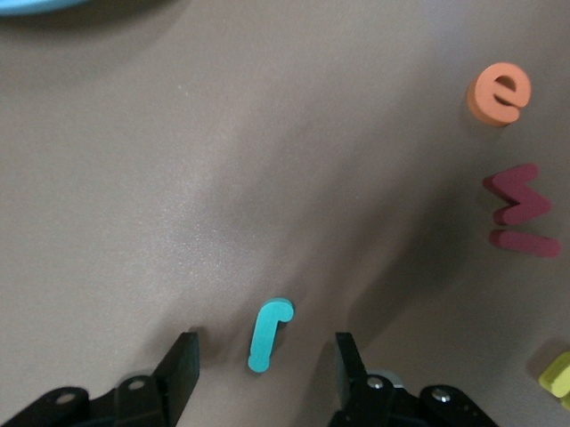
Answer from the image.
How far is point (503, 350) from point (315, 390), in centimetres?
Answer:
9.0 centimetres
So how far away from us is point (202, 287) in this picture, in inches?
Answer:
6.2 inches
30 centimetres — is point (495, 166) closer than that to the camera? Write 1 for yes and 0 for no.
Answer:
1
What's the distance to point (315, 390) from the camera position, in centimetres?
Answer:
15.8 centimetres
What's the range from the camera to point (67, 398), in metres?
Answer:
0.102 metres
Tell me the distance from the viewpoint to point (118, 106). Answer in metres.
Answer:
0.155 metres
